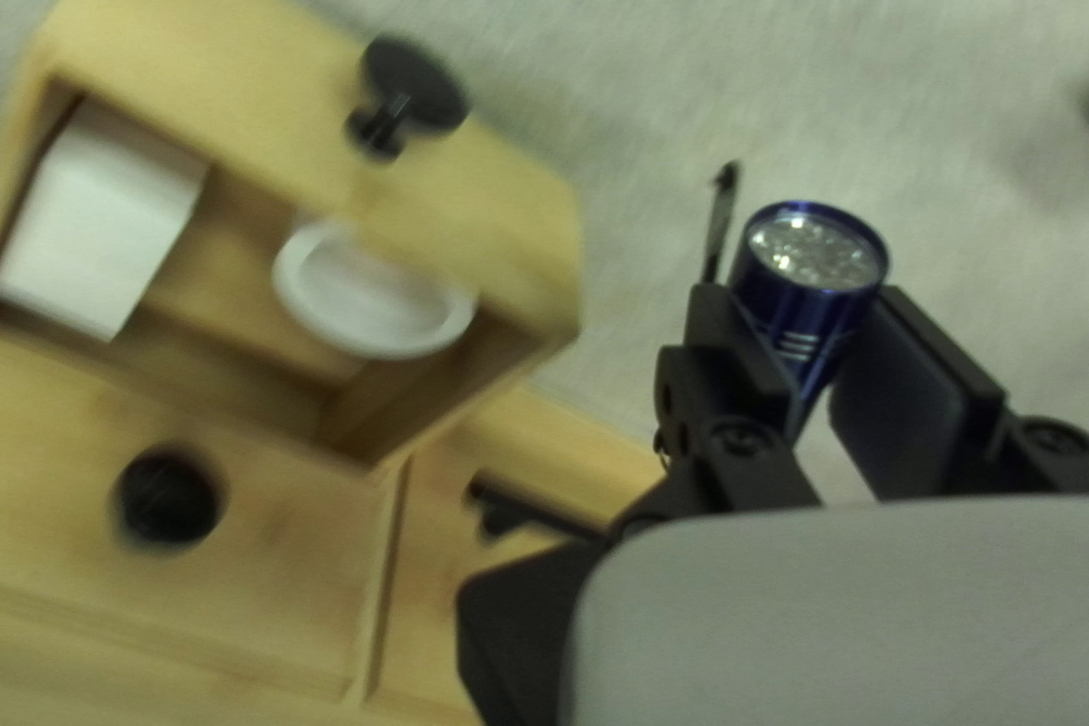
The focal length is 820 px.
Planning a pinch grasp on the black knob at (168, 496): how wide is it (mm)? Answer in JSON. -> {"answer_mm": 28}
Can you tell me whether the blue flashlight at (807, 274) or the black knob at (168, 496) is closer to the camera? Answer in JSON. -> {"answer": "blue flashlight"}
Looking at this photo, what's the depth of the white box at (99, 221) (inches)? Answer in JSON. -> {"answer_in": 9.4}
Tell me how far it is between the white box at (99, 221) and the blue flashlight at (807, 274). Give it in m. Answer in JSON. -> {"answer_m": 0.194}
